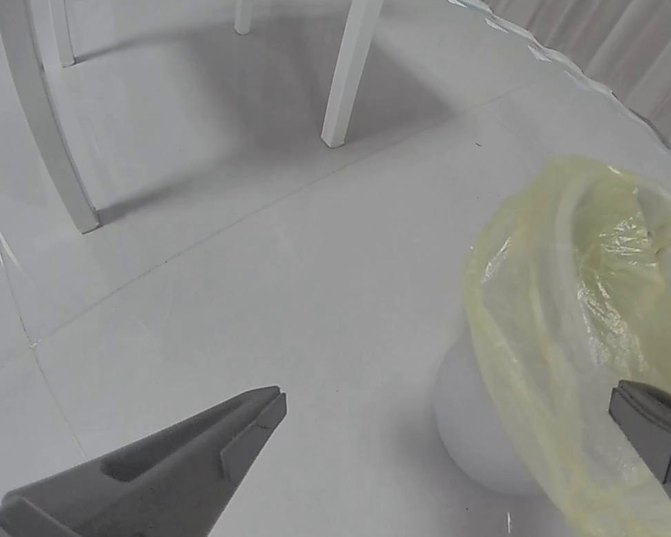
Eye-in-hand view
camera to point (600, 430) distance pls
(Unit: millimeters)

~114 mm.

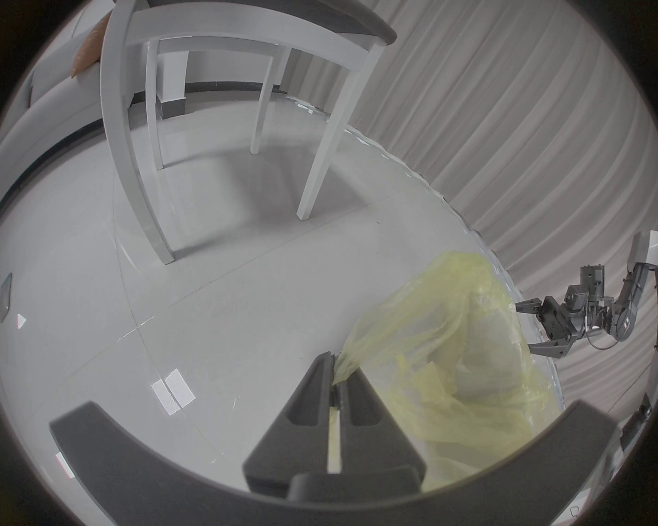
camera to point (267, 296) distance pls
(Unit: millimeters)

~324 mm.

